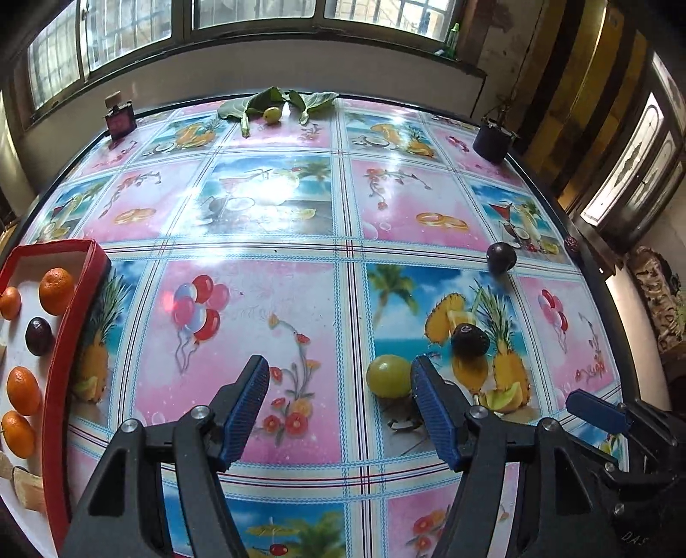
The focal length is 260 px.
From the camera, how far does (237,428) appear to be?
0.07 m

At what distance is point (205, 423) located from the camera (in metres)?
0.07

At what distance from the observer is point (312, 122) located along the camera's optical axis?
31.4 centimetres

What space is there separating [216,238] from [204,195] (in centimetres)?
6.2

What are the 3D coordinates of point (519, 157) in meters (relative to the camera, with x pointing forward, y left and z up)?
(0.373, -0.342, 0.254)

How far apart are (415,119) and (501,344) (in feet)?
1.28

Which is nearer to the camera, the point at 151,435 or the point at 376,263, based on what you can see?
the point at 151,435

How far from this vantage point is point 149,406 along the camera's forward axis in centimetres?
11.4

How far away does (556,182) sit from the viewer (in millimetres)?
918

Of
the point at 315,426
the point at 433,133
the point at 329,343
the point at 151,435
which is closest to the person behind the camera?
the point at 151,435

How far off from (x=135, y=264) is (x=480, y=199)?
0.35 m

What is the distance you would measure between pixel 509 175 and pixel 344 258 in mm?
338

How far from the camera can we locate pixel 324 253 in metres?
0.19

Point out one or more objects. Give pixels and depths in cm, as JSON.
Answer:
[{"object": "table", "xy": [300, 223], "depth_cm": 20.1}, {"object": "green round fruit", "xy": [389, 376], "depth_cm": 12.7}, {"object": "black pot", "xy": [493, 142], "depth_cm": 31.4}, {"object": "dark wrinkled date", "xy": [470, 339], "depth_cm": 14.9}, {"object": "small yellow fruit", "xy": [272, 114], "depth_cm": 29.4}, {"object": "dark plum", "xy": [502, 256], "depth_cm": 18.6}]

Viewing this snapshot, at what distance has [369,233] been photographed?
8.05 inches

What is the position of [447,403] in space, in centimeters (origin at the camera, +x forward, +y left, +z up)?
(8.1, -3.7, -3.9)

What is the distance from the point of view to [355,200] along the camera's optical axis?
226mm
